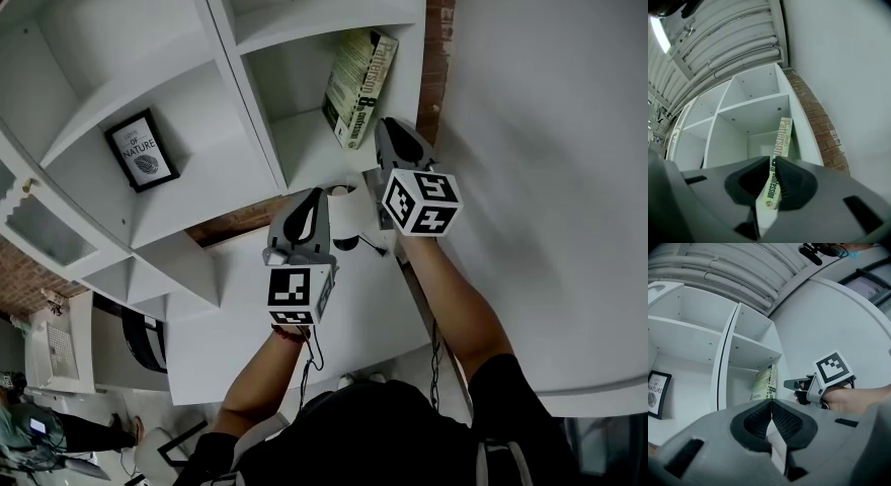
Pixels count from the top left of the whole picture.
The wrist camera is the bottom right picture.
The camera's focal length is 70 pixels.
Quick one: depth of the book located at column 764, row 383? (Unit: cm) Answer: 34.9 cm
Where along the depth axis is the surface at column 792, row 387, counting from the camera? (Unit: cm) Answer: 18.5 cm
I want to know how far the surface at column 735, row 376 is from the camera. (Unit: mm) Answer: 410 mm
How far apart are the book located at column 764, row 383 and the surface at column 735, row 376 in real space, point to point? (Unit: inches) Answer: 7.6 in
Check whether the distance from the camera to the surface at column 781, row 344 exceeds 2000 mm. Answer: No
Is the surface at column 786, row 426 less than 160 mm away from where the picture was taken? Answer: Yes
